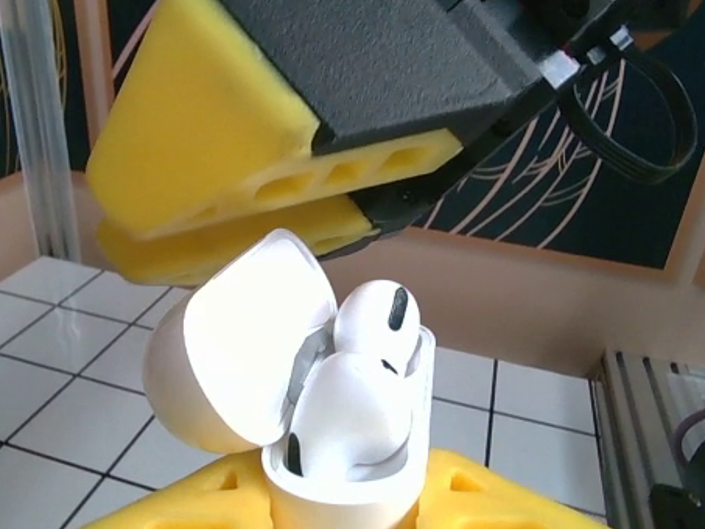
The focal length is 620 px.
**which is deeper point (126,41) or point (251,63)**
point (126,41)

**Guess how far the smooth rounded lid @ (234,352) is from the lens. [inches] Round it.**
3

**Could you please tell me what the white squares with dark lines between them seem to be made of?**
Glazed ceramic tile

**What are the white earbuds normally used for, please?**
They are normally used for listening to music or other audio.

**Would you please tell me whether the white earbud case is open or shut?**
The white case is open.

**camera to point (92,310) distance pls
[inches] Round it.**
28

**Let me check the distance from point (534,159) to point (382,153). [inches] Round it.**
23

